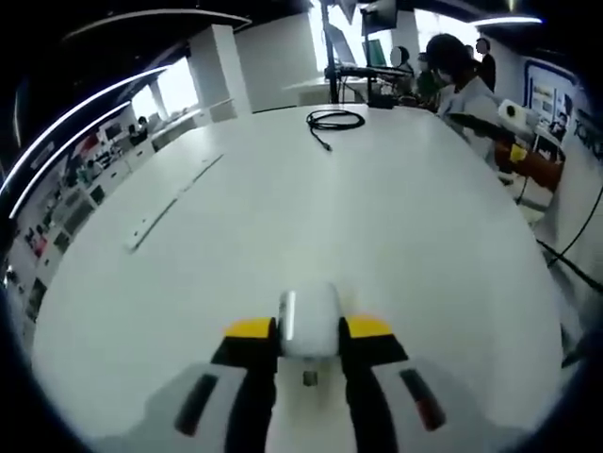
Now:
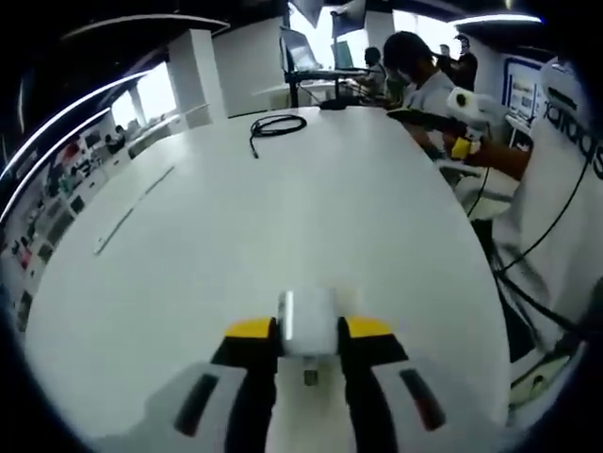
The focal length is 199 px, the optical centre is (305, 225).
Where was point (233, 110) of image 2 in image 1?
[257, 106]
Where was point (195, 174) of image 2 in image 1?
[256, 163]
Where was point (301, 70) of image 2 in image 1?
[344, 65]
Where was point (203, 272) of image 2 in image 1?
[317, 278]
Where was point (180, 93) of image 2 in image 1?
[203, 88]
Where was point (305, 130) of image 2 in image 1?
[364, 127]
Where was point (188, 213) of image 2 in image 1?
[267, 207]
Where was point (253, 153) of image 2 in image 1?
[324, 146]
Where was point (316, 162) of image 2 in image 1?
[397, 161]
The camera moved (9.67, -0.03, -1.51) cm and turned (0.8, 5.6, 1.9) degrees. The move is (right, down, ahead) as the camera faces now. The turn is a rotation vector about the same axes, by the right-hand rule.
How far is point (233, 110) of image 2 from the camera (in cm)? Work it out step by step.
Same point in image 1: (257, 106)
Lens distortion: too large to triangulate
Depth ≈ 423.5 cm
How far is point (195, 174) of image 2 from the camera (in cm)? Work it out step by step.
Same point in image 1: (256, 163)
Lens distortion: too large to triangulate
Depth ≈ 34.9 cm
